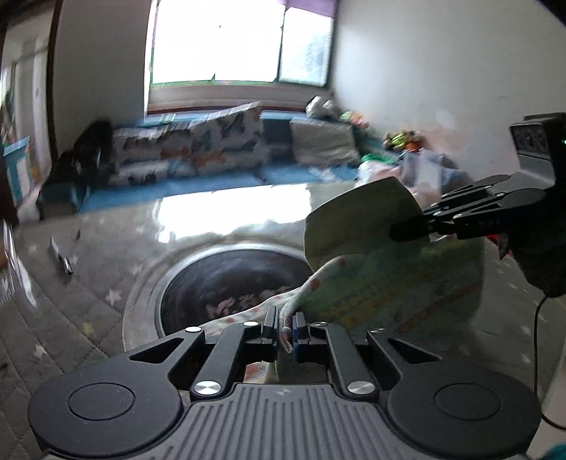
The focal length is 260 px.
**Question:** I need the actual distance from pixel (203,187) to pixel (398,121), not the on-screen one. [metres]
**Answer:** Best guess: 1.82 m.

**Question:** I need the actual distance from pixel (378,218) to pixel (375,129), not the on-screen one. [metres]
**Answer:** Best guess: 2.56 m.

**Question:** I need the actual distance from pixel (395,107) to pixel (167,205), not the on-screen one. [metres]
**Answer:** Best guess: 2.33 m.

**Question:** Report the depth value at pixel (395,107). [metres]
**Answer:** Pixel (395,107) sits about 2.02 m away.

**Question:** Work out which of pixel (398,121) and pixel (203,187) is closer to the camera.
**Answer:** The closer one is pixel (203,187).

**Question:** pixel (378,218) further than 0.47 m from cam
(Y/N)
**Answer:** N.

